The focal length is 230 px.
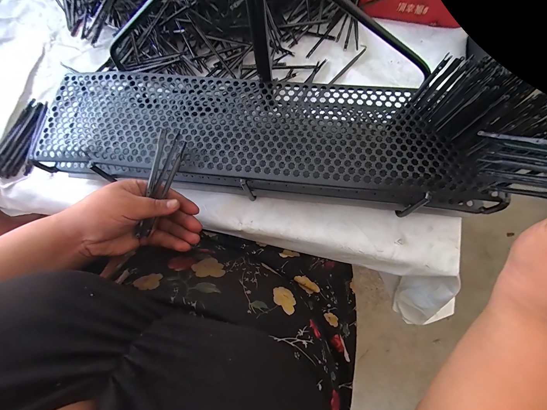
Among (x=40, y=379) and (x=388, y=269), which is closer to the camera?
(x=40, y=379)

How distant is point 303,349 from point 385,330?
624 mm

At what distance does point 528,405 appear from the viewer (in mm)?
158

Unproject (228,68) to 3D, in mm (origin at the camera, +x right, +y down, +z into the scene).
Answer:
(-78, -236, 402)

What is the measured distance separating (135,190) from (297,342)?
0.255m

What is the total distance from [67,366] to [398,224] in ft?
1.193

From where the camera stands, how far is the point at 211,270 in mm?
291

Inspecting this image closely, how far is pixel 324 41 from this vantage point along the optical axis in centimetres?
41.3

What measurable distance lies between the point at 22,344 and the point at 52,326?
0.015 m

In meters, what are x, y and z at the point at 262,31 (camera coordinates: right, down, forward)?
(-0.012, -0.188, 0.252)

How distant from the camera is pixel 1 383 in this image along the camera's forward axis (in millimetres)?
126

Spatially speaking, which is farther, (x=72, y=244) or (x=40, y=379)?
(x=72, y=244)

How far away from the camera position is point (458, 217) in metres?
0.327

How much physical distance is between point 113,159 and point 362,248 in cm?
34.8

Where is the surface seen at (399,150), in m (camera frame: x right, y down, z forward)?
(0.147, -0.063, 0.270)

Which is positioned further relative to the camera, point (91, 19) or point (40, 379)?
point (91, 19)

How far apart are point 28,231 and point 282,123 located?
0.296m

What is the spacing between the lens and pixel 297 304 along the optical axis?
0.304 meters

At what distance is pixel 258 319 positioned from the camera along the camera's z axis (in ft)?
0.852

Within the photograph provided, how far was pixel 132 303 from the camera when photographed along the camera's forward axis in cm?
19.7

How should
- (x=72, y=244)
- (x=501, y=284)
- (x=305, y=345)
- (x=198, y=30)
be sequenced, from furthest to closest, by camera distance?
(x=198, y=30) → (x=305, y=345) → (x=72, y=244) → (x=501, y=284)

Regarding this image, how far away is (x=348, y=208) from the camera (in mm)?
338

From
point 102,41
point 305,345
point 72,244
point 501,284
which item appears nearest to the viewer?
point 501,284
